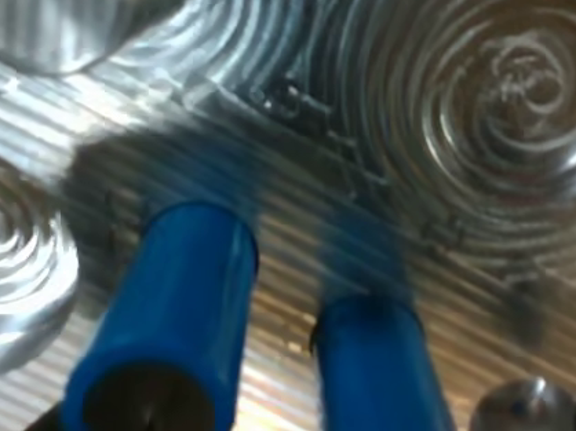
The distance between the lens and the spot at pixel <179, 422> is eighty-nine millimetres.
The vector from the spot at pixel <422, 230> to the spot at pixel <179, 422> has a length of fifty-five millimetres.
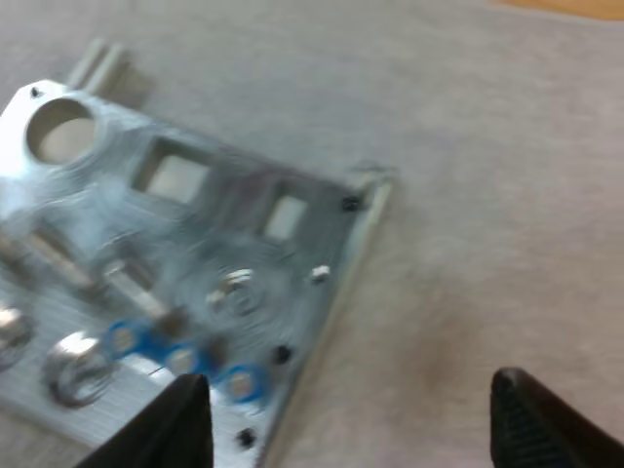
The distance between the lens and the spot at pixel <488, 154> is four hundred twenty-one millimetres.
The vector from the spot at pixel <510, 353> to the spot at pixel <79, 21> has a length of four hundred five millimetres.
